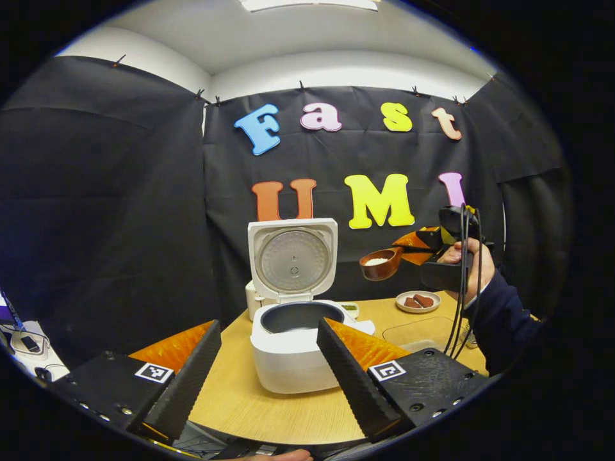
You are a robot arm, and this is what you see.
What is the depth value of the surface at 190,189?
~31.8 in.
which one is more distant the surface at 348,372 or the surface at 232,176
The surface at 232,176.
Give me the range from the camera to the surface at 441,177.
~34.2 in.
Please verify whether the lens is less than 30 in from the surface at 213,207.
No.
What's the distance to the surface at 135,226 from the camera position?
~21.4 in.
